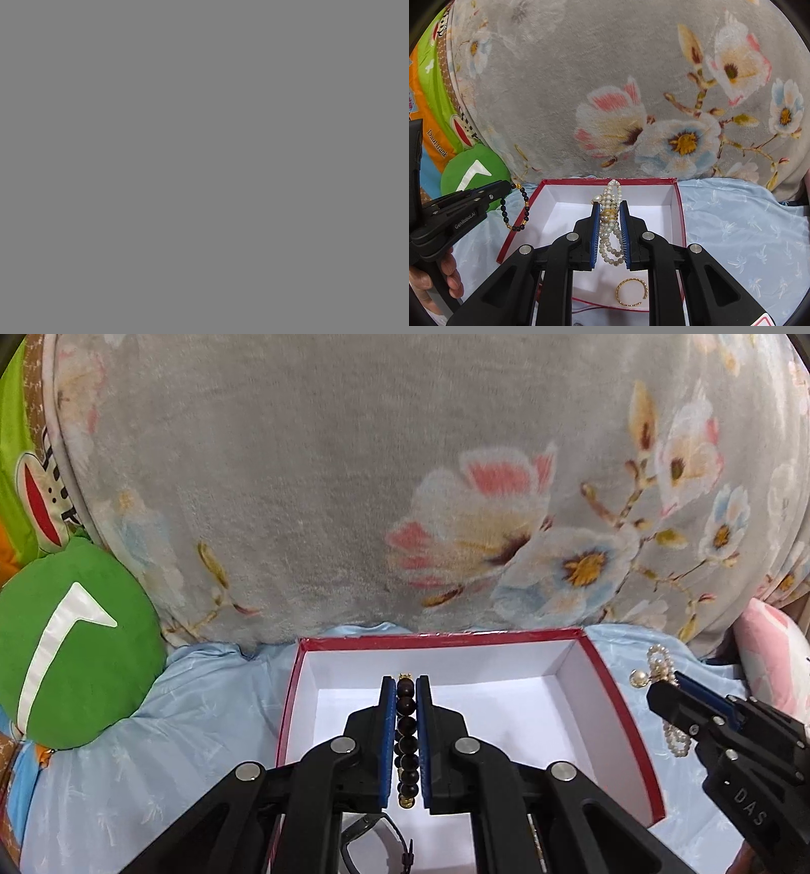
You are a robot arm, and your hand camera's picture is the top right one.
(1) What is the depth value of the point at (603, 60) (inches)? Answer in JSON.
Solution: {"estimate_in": 9.0}
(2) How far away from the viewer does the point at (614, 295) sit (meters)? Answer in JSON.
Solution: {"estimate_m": 0.213}
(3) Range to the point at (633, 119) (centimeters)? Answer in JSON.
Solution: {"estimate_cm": 31.1}
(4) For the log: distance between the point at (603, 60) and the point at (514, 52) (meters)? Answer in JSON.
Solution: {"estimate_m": 0.221}
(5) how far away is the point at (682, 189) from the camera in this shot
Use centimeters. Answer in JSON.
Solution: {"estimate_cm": 36.5}
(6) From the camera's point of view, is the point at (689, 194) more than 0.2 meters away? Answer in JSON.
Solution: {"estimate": true}
